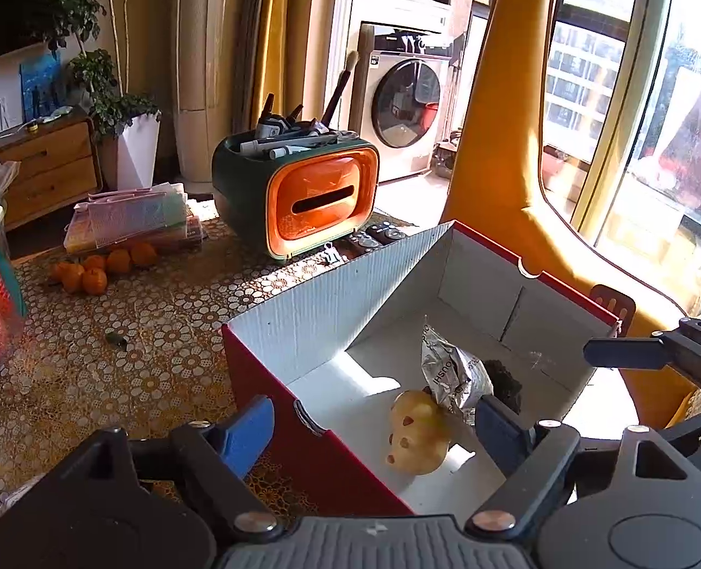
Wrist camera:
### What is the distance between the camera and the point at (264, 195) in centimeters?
Depth: 44.5 cm.

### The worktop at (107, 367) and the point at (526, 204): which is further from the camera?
The point at (526, 204) sits farther back.

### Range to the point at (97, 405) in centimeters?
32.9 cm.

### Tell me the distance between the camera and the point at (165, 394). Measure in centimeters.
It's 35.2 cm away.

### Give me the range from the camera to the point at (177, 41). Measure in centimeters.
136.7 cm from the camera.

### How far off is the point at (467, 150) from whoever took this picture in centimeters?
I'd estimate 71.8 cm.

